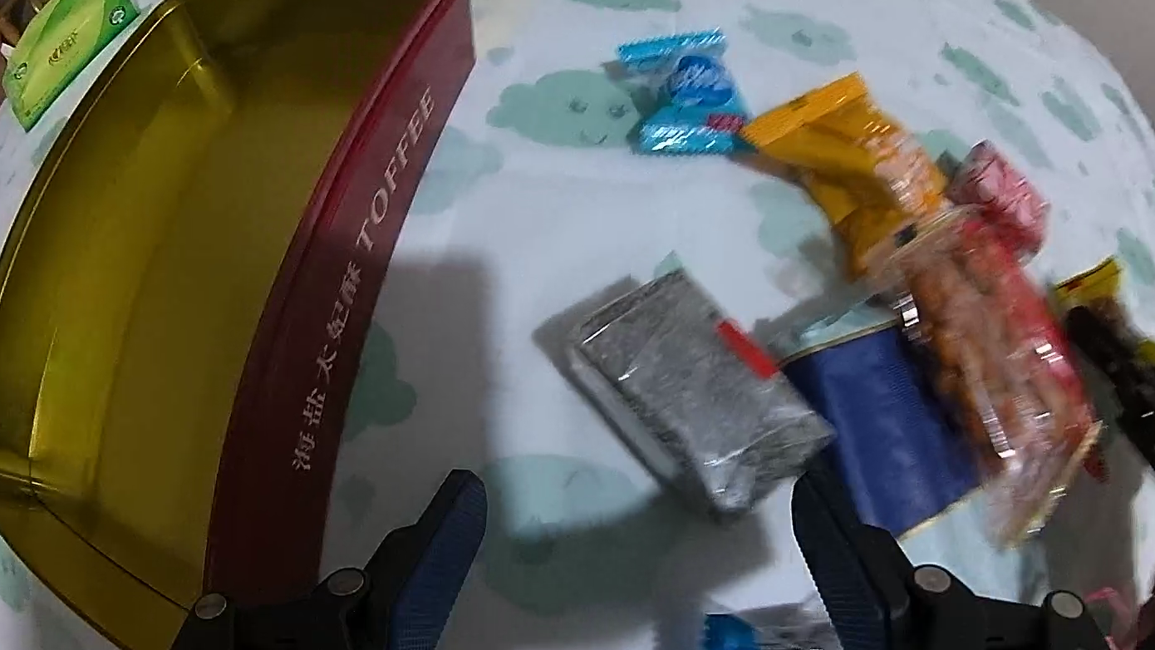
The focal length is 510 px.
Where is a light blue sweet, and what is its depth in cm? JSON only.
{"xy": [685, 96], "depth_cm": 15.9}
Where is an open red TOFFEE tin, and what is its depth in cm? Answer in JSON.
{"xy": [345, 311], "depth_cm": 12.1}
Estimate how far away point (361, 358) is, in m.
0.136
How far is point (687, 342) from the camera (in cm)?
12.4
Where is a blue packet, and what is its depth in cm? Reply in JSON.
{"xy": [885, 427], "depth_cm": 13.1}
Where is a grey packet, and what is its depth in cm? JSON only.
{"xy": [694, 394], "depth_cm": 12.0}
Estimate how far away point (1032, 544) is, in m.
0.146
